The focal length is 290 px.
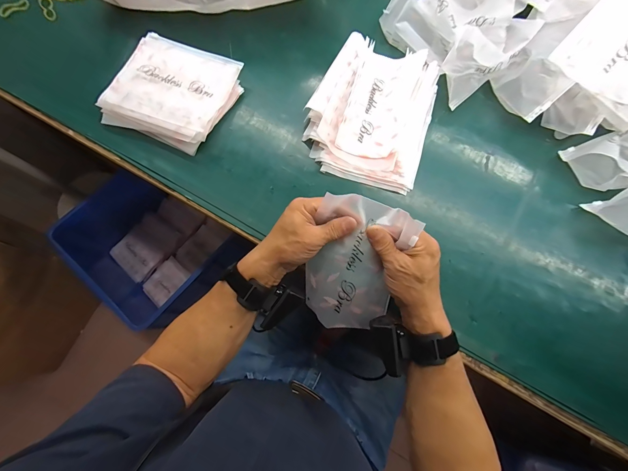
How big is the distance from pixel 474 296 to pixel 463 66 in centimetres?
36.6

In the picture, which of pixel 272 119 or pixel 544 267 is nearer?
pixel 544 267

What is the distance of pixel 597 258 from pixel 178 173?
66.8 centimetres

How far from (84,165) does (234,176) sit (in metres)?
1.275

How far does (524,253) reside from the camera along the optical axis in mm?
431

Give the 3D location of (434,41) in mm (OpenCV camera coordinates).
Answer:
(224, -361, 531)

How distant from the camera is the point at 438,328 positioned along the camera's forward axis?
32.5cm

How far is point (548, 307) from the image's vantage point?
0.412 meters

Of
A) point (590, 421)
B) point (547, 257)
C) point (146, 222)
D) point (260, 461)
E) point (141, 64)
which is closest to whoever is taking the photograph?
point (260, 461)

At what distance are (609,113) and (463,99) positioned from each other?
203 mm

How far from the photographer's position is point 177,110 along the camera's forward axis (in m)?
0.475

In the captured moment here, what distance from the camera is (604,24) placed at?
39.5 centimetres

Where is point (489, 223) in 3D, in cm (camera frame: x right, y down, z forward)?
(27.6, -2.0, 44.9)

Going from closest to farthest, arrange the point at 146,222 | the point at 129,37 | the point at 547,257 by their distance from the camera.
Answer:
the point at 547,257, the point at 129,37, the point at 146,222

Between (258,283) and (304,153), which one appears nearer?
(258,283)

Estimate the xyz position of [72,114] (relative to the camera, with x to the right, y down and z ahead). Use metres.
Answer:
(-0.555, -0.278, 0.658)

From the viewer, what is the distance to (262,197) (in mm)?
461

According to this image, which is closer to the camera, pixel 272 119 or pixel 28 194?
pixel 272 119

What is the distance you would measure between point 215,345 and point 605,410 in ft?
1.675

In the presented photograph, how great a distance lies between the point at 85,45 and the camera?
2.015 feet

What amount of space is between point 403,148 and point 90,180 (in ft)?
5.014

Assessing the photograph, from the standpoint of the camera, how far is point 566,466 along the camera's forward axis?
37.38 inches

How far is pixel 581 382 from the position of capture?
1.260ft
